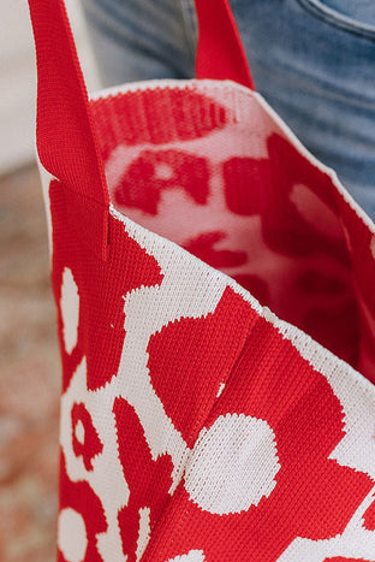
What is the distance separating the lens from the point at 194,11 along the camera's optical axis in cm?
51

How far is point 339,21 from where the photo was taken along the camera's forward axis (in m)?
0.47

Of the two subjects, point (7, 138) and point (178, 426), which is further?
point (7, 138)

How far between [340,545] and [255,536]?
4 cm

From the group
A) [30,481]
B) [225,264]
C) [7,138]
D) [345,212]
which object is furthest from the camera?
[7,138]

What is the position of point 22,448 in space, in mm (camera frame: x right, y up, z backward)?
(-207, -210, -1074)

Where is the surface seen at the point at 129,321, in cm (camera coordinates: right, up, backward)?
(-3, -2, -37)

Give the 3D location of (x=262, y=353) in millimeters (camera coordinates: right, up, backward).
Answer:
(30, -29, -328)

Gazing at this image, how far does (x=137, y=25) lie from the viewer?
0.57m

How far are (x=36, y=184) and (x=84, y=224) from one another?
105cm

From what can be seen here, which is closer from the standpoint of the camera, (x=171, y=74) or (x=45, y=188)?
(x=45, y=188)

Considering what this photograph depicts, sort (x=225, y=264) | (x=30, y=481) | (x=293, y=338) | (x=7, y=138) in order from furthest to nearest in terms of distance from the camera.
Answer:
(x=7, y=138) → (x=30, y=481) → (x=225, y=264) → (x=293, y=338)

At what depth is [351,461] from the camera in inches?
13.2

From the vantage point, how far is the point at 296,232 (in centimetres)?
48

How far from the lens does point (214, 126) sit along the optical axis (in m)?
0.45

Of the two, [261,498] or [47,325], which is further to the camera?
[47,325]

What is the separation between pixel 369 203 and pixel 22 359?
724 mm

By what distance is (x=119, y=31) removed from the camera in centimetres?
59

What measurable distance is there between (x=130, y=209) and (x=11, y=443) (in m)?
0.67

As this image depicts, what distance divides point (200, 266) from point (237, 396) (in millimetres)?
55

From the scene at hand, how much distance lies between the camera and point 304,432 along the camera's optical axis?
0.34 metres

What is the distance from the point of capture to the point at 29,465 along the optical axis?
1.06 m

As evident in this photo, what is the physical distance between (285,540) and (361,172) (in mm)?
251
